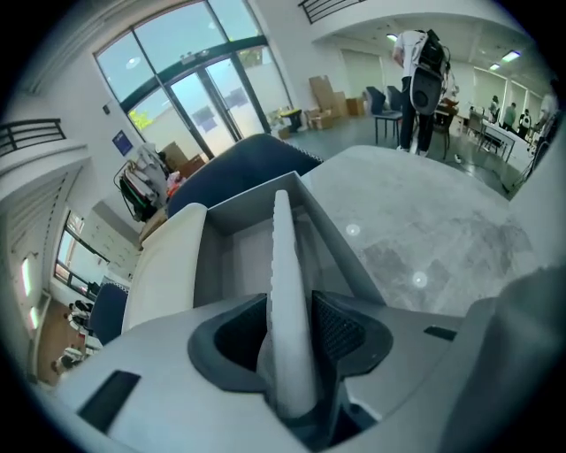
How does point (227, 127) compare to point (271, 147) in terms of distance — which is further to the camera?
point (227, 127)

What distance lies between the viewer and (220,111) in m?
2.352

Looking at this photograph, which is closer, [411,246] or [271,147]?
[411,246]

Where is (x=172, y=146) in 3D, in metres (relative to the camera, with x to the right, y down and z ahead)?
(-2.479, -1.726, 2.081)

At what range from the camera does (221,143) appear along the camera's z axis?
2797 millimetres

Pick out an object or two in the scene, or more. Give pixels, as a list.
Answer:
- slim white remote control (288, 283)
- open grey container (243, 216)

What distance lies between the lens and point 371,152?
24.7 cm

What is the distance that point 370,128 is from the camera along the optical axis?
222.2cm

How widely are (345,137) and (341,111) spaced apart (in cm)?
242.9

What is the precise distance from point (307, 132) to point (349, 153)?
11.836 feet

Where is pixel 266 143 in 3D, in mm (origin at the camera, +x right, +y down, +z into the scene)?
(-50, -196, 284)

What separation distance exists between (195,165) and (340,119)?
13.184 feet

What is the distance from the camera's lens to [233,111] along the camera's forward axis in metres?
2.490

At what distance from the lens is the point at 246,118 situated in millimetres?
2732

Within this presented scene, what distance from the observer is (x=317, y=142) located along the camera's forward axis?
237.0 cm

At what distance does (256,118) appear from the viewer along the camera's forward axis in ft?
9.391

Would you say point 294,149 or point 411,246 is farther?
point 294,149

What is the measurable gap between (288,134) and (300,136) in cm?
46.8
